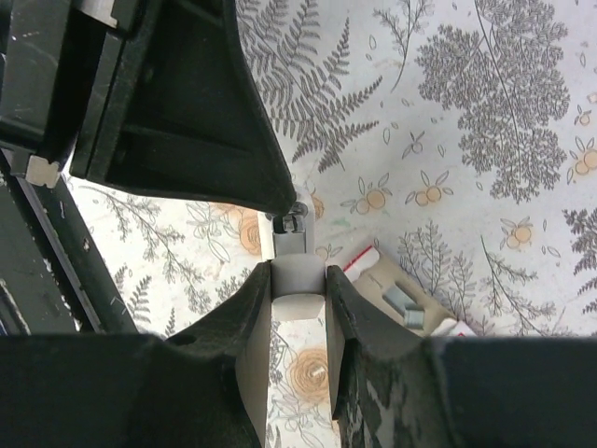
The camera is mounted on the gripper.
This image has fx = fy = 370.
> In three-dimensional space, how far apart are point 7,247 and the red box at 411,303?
Close to 300 mm.
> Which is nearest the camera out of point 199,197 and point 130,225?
point 199,197
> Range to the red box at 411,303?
About 238 mm.
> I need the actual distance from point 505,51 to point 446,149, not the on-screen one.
Around 68 mm, point to point.
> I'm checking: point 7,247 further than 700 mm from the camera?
No.
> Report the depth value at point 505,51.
Around 222 mm.
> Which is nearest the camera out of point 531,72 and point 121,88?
That's point 121,88.
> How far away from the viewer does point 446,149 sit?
It's roughly 231 mm from the lens.
